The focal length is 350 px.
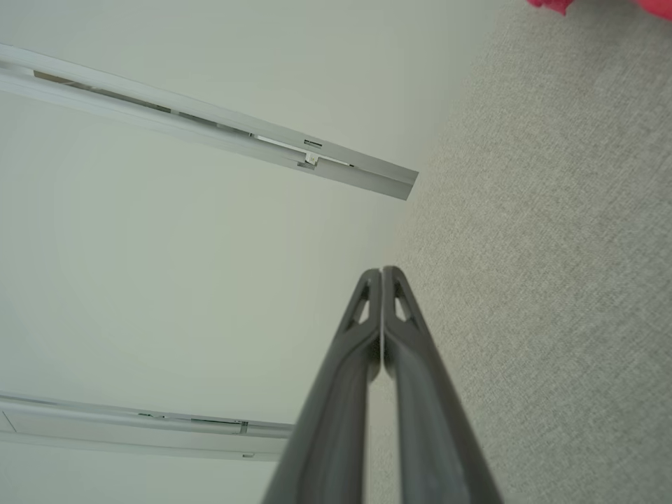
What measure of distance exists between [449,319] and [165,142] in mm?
676

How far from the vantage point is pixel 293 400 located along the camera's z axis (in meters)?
1.216

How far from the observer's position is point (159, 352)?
3.524 feet

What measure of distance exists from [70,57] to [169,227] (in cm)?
35.7

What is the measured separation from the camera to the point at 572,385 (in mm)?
147

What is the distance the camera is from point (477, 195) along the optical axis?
25.3 centimetres

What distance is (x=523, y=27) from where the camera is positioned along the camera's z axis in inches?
9.83

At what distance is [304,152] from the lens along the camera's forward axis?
71.3 cm

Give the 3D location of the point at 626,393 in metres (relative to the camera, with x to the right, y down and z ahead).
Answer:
(0.115, 0.056, 0.124)

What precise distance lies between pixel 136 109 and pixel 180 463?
1.128 m

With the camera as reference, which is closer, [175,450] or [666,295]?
[666,295]

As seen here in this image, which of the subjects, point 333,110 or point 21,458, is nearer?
point 333,110

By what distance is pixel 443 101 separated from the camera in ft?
2.104

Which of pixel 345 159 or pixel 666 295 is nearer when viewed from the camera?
pixel 666 295

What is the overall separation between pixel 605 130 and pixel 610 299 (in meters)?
0.083

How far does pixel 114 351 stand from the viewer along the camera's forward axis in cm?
107.1

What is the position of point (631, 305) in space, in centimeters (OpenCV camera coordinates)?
(12.0, 2.2, 12.9)
